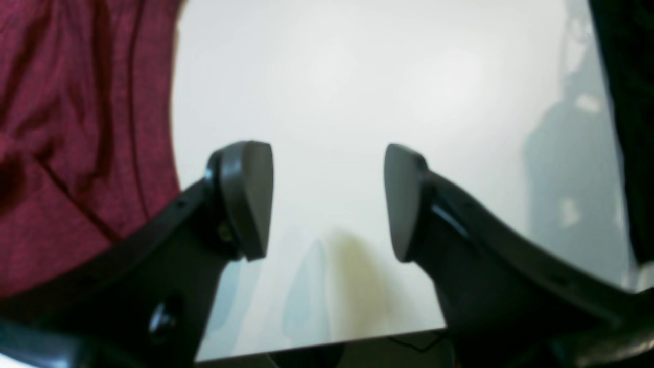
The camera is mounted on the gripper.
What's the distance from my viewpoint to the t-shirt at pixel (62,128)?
I'd say 139 mm.
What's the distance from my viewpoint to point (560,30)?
I'd say 239 mm.
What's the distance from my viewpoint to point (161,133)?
I'd say 148 mm.
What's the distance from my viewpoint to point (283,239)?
I'd say 158 mm.
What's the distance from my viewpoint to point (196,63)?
I'd say 156 mm.
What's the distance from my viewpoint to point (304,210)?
I'd say 163 mm.
